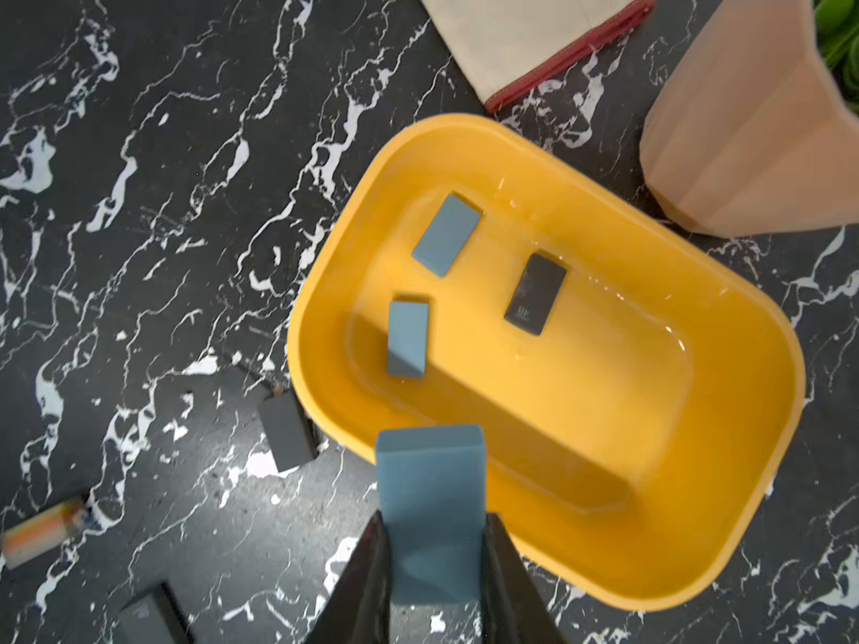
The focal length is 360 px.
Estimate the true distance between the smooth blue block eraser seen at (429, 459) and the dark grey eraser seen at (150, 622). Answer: ~10.6 inches
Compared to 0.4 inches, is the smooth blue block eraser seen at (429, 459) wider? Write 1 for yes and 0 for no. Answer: 1
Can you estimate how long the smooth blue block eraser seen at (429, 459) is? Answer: About 1.6 inches.
